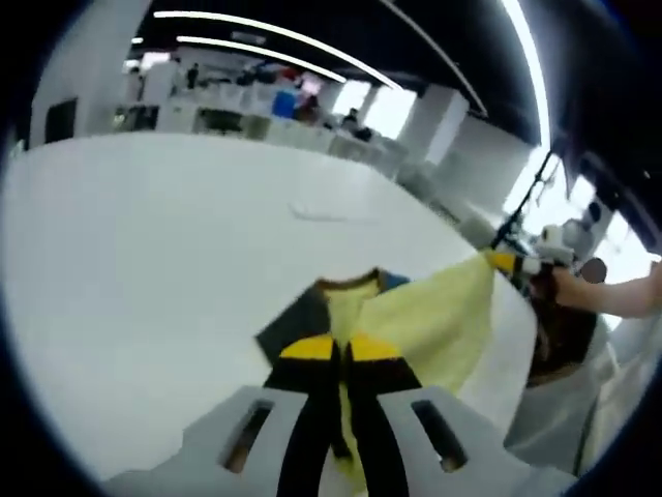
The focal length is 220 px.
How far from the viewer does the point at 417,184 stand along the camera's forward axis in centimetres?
339.6

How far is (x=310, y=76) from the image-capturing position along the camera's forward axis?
4751mm

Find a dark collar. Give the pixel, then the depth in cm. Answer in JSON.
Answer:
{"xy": [348, 284], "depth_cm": 33.5}

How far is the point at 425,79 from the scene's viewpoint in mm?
3531

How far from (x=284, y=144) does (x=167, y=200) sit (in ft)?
6.76

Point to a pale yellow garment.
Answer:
[434, 321]

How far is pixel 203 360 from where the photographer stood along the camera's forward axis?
0.16m

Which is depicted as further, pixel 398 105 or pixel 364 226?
pixel 398 105

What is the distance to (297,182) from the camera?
0.60 m

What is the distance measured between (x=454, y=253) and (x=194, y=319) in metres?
0.71

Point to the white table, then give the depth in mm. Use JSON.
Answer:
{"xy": [155, 269], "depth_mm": 205}

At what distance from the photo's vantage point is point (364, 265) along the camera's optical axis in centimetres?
40.5

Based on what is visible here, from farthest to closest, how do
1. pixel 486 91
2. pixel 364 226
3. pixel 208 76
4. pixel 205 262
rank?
pixel 208 76 > pixel 486 91 > pixel 364 226 > pixel 205 262

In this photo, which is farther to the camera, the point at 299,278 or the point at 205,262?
the point at 299,278

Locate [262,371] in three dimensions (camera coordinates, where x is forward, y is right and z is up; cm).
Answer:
(18.2, -7.7, -12.7)

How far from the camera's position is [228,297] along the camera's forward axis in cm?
23.3

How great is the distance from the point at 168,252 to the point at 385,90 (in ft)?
18.86

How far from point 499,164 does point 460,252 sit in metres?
4.21

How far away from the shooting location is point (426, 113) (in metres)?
3.61

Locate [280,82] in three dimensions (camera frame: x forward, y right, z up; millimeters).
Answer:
(4367, -1490, 4073)
